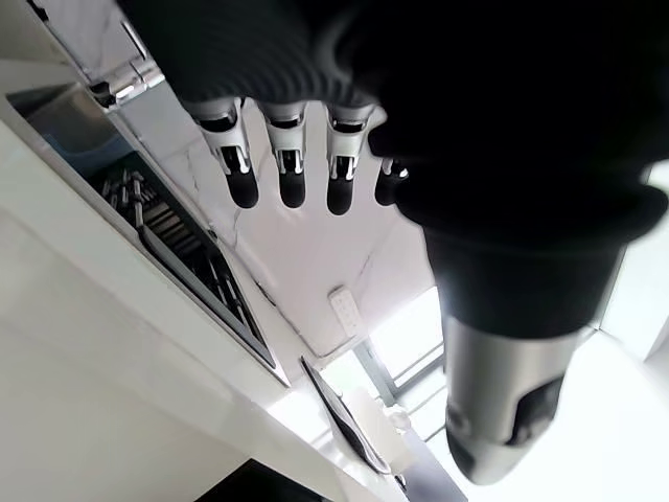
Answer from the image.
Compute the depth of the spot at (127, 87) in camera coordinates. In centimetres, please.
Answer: ~45.4 centimetres
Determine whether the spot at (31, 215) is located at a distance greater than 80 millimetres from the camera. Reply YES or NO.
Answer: YES
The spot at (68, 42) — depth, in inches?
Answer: ~19.6 inches
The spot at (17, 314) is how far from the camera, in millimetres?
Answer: ~162 millimetres
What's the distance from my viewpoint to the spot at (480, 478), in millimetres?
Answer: ~87 millimetres
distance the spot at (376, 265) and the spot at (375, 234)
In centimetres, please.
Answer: ~11.5 centimetres
